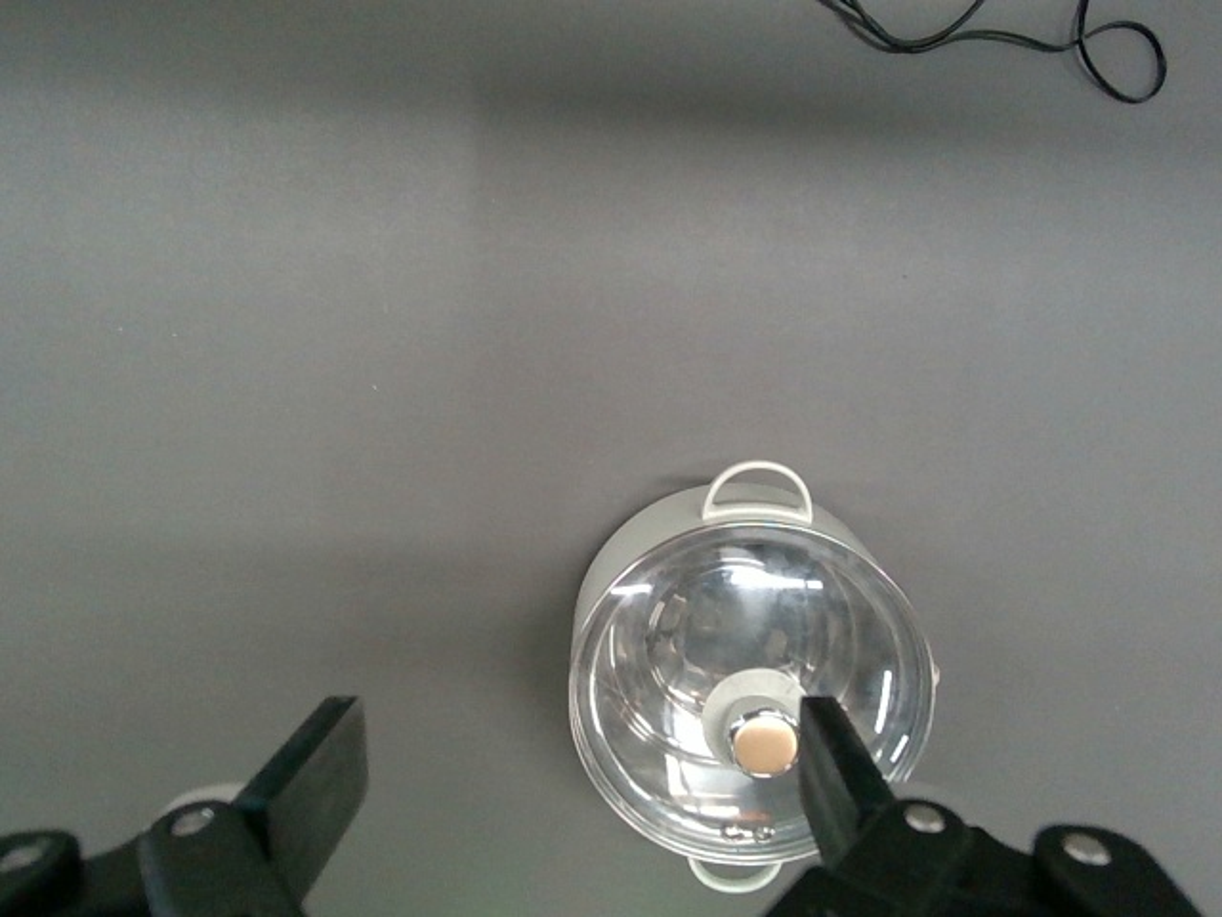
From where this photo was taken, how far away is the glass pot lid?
0.598 m.

